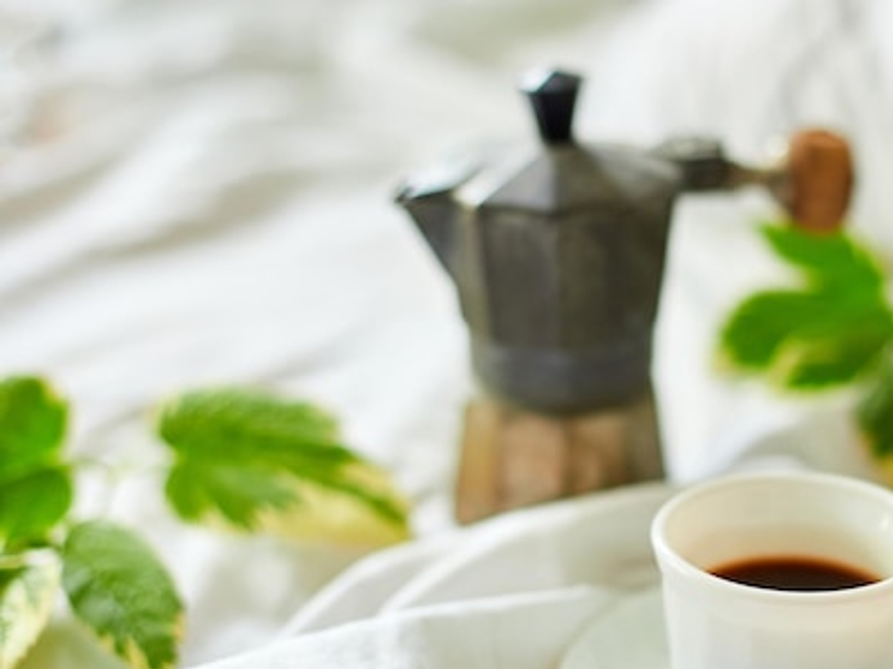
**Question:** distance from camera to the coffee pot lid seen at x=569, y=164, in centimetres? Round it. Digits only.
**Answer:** 69

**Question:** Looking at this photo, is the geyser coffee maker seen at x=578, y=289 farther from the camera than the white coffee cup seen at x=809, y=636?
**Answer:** Yes.

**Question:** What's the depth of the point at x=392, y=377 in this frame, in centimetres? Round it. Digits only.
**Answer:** 87

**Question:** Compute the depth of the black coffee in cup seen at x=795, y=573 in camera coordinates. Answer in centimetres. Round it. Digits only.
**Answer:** 65

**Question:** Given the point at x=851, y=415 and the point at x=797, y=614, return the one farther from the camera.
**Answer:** point at x=851, y=415

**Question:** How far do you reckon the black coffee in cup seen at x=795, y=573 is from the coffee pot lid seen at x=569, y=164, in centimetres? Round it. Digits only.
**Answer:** 15

